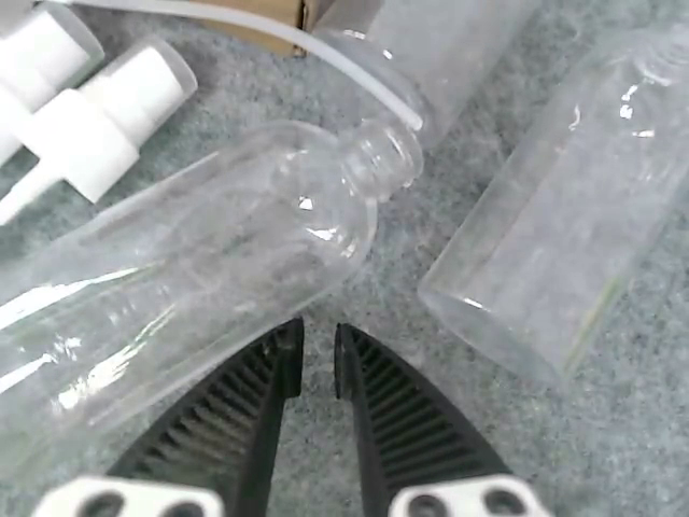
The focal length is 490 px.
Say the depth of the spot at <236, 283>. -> As far as I can tell, the spot at <236, 283> is 0.137 m from the camera.
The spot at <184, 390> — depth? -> Along the camera's viewing axis, the spot at <184, 390> is 0.133 m out.
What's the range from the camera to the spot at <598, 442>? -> The picture puts the spot at <598, 442> at a depth of 0.147 m.
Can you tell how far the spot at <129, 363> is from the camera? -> In camera coordinates, the spot at <129, 363> has a depth of 0.132 m.
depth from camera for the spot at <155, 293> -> The distance between the camera and the spot at <155, 293> comes out to 0.134 m.
